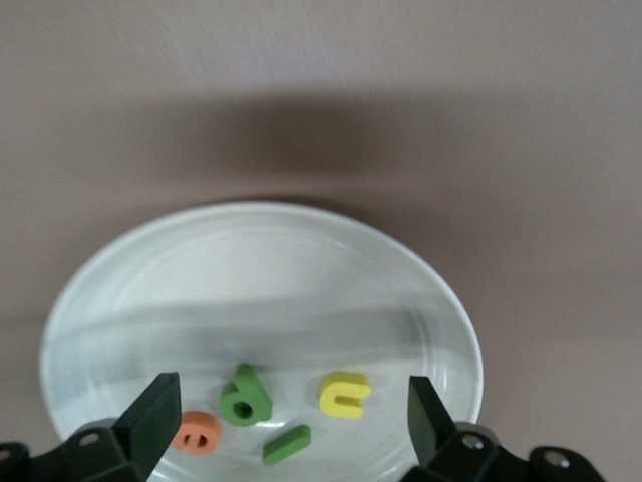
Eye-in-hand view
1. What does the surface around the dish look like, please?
A plain, brownish-grey, smooth surface
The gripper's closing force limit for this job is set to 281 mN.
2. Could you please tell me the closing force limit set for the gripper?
The closing force limit is 281 mN.
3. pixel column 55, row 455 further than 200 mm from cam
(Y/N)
N
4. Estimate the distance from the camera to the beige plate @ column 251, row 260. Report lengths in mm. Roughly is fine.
172
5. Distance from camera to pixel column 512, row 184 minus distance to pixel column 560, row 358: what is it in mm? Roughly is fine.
-35
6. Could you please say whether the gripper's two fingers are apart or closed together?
The gripper's two fingers are apart.
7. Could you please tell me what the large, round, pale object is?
It is a white plate or shallow dish.
